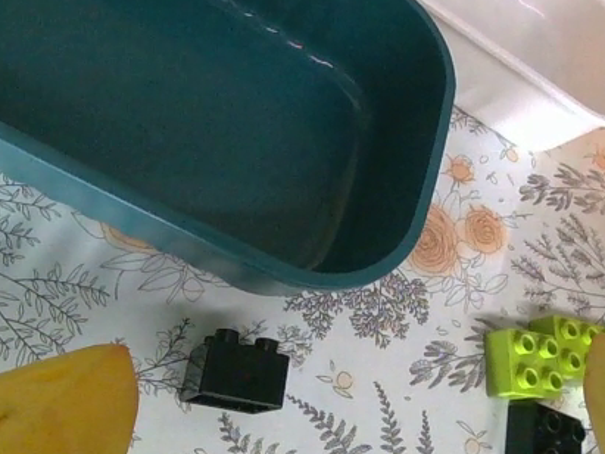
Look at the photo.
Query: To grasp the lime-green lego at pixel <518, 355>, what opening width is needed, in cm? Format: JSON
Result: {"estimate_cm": 3.6}
